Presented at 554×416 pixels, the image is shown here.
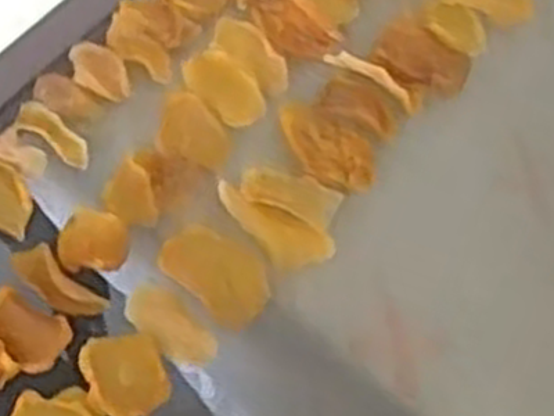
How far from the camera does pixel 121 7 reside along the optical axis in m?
0.398

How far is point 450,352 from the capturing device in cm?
37.0

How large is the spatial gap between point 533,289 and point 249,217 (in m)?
0.104

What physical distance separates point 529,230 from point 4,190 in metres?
0.187

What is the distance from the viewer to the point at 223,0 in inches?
15.86

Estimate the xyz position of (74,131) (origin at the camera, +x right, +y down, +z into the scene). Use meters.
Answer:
(-0.072, -0.027, 0.384)

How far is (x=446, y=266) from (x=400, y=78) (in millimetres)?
70

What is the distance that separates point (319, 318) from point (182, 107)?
3.50 inches

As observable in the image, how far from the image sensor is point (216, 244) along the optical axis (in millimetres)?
372

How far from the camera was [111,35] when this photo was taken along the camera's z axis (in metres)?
0.394

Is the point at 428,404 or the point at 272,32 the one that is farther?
the point at 272,32

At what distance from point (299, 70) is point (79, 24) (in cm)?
8.3

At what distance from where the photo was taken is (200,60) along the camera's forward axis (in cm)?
39.3

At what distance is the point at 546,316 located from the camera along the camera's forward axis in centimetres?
38.0

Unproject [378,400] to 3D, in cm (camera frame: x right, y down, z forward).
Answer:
(3.4, 6.5, 37.1)

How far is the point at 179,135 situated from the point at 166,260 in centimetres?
4.6

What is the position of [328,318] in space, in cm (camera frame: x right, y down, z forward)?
(1.8, 3.8, 37.3)

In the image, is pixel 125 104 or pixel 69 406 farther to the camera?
pixel 125 104

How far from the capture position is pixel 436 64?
39.7cm

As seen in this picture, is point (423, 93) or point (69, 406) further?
point (423, 93)

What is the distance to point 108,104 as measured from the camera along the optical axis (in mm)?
387
